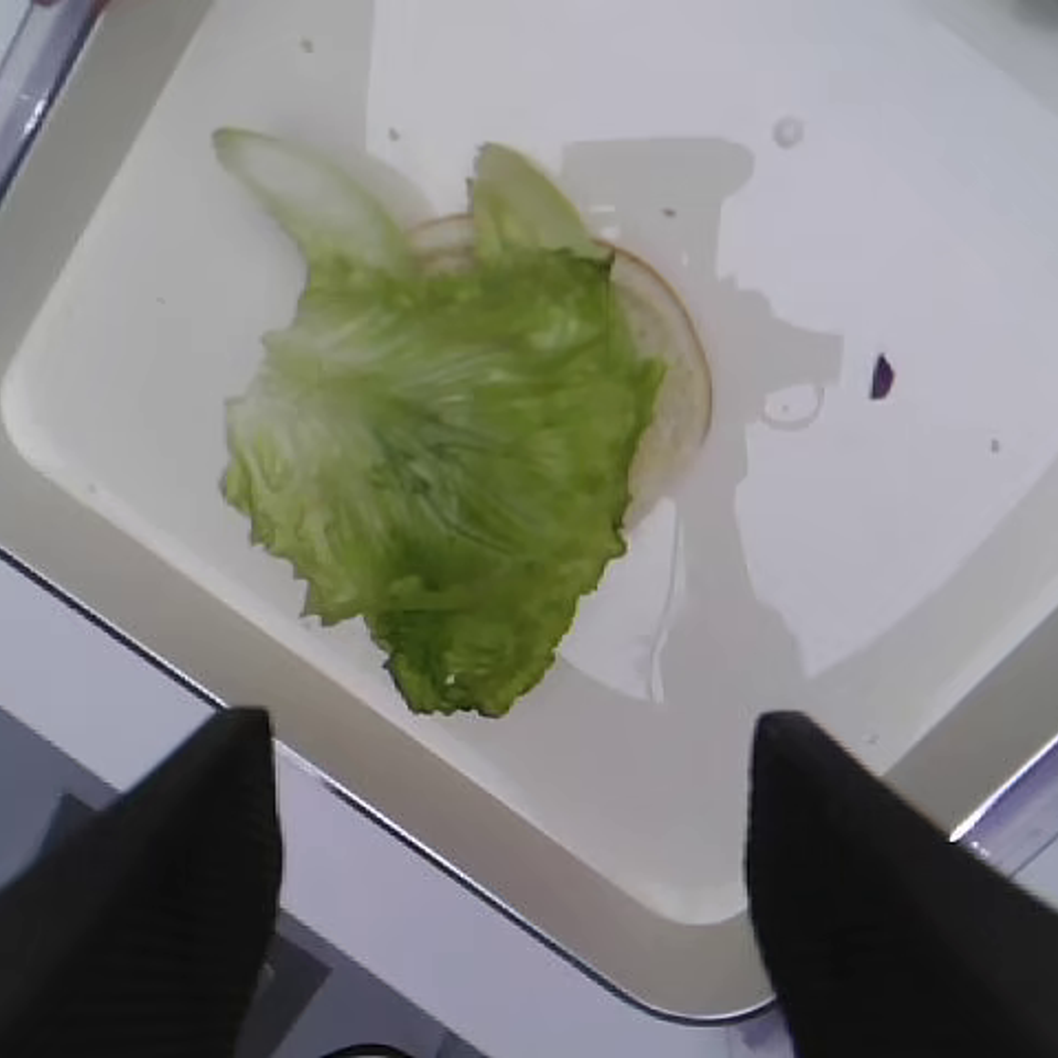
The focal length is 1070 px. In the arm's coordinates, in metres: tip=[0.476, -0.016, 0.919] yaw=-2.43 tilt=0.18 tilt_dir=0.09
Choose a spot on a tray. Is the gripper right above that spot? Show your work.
Tray: at (933, 567)
Going straight down, the gripper lands at: (586, 511)
Offset right in the picture ≈ 0.079 m
Offset up in the picture ≈ -0.020 m
Picture right, in the arm's axes = (cos(yaw), sin(yaw)) = (cos(-2.43), sin(-2.43)) = (-0.757, -0.653)
Picture up, in the arm's axes = (-sin(yaw), cos(yaw)) = (0.653, -0.757)
Move = offset right × picture right + offset up × picture up = 0.079 × (-0.757, -0.653) + (-0.020) × (0.653, -0.757) = (-0.073, -0.036) m
New position = tip + move = (0.476, -0.016) + (-0.073, -0.036) = (0.403, -0.052) m
Length of the move = √((-0.073)² + (-0.036)²) = 0.081 m
Lined up (within 0.02 m)? 0.081 ≥ 0.02, so no
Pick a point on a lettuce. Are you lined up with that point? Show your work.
Lettuce: at (433, 435)
Going straight down, the gripper lands at: (586, 511)
Offset right in the picture ≈ -0.031 m
Offset up in the picture ≈ 0.016 m
Picture right, in the arm's axes = (cos(yaw), sin(yaw)) = (cos(-2.43), sin(-2.43)) = (-0.757, -0.653)
Picture up, in the arm's axes = (-sin(yaw), cos(yaw)) = (0.653, -0.757)
Move = offset right × picture right + offset up × picture up = -0.031 × (-0.757, -0.653) + 0.016 × (0.653, -0.757) = (0.034, 0.008) m
New position = tip + move = (0.476, -0.016) + (0.034, 0.008) = (0.510, -0.008) m
Length of the move = √(0.034² + 0.008²) = 0.035 m
Lined up (within 0.02 m)? 0.035 ≥ 0.02, so no
